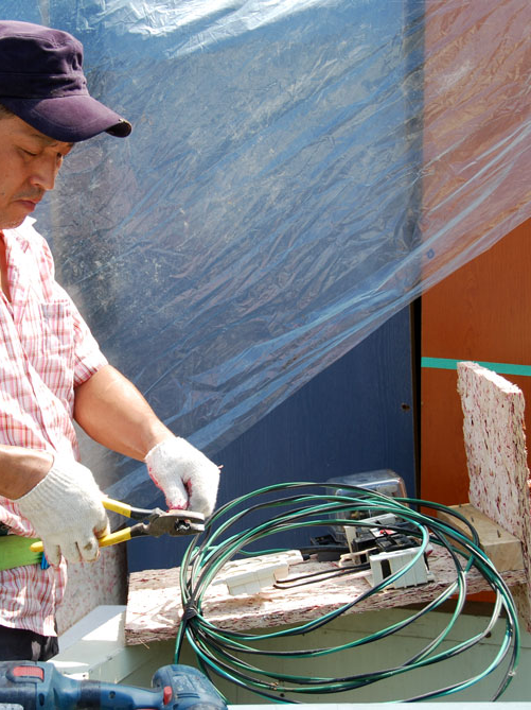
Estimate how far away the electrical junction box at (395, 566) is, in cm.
202.0
